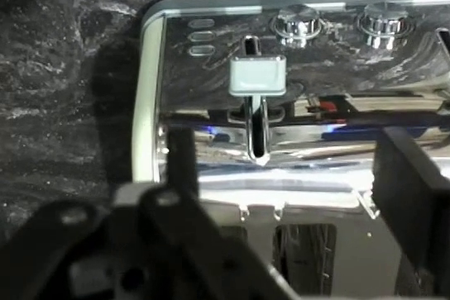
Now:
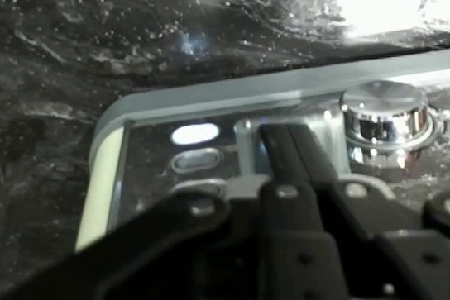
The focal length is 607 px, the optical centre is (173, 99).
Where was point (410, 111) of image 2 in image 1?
[309, 20]
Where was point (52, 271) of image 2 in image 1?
on the gripper
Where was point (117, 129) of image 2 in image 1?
[159, 18]
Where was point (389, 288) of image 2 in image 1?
on the gripper
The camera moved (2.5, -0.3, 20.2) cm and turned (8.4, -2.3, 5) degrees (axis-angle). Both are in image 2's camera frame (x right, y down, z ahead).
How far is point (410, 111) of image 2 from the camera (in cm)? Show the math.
Match in image 1: (309, 20)
Lens distortion: small
Without the rotation = (309, 20) rotated by (-8.4, 2.3, -5) degrees = (330, 96)
Parallax in x = 330 - 410 = -80 px
Pixels from centre = 330 - 173 = 157 px
Depth = (focal length · move right - pixels from centre · move ahead) / parallax = (607 · 2.5 - 157 · 20.2) / (-80) = (1517.5 - 3171.4) / (-80) = -1653.9 / (-80) = 20.7 cm
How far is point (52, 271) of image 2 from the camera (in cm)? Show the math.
Match in image 1: it moves with the camera, so can't triangulate
Depth ≈ 10.0 cm
